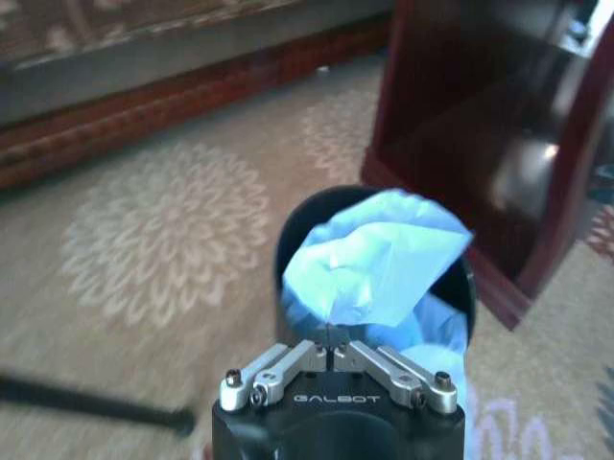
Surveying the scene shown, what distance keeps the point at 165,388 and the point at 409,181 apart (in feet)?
1.964

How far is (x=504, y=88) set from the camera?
105.5 cm

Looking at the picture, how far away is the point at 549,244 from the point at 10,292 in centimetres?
97.0

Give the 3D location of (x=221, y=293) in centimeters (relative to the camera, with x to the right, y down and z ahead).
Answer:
(-18.1, 8.9, 62.0)

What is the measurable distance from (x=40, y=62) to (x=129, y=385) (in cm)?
43.3

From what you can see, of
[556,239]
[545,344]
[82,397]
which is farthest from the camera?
[545,344]

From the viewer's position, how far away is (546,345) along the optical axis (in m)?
0.608

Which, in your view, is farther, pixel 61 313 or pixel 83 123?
pixel 83 123

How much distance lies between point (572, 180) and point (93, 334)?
81.2 centimetres

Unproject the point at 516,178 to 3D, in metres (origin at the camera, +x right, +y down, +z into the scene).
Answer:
(0.512, -0.103, 0.781)

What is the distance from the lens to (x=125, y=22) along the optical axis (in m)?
0.565

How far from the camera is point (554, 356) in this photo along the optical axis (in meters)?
0.594

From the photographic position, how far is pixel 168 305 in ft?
1.953

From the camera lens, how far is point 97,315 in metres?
0.571

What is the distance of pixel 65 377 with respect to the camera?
0.506 metres

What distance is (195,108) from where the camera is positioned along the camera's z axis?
31.63 inches

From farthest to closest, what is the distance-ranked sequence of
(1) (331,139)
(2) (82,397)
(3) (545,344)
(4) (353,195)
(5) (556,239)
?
(1) (331,139) → (3) (545,344) → (5) (556,239) → (4) (353,195) → (2) (82,397)

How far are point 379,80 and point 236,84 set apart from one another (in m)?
0.585

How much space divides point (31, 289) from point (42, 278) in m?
0.023

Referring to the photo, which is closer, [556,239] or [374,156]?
[556,239]

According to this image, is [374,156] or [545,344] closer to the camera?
[545,344]

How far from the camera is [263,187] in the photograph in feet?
2.643

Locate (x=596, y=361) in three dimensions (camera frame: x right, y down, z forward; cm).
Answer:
(54.2, 18.4, 59.6)
